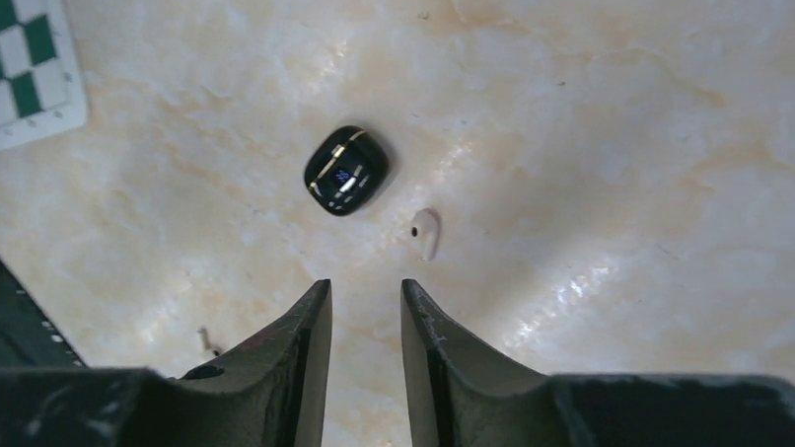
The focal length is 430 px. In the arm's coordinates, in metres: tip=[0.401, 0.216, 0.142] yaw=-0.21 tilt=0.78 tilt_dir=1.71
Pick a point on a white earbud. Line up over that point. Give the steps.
White earbud: pixel (425, 222)
Spot straight below the gripper: (435, 234)
Error right in the image: about -0.007 m
Error up in the image: about 0.008 m
Image right, in the arm's axes = (cos(yaw), sin(yaw)) = (cos(-0.21), sin(-0.21)) = (0.978, -0.208)
Image up, in the arm's axes = (-sin(yaw), cos(yaw)) = (0.208, 0.978)
Move = error right * image right + error up * image up = -0.007 * (0.978, -0.208) + 0.008 * (0.208, 0.978) = (-0.005, 0.009) m
New position = tip + move = (0.401, 0.216) + (-0.005, 0.009) = (0.396, 0.225) m
Length of the move = sqrt((-0.005)^2 + 0.009^2) = 0.010 m
Lined up to begin with (within 0.02 m)? 0.010 < 0.02, so yes
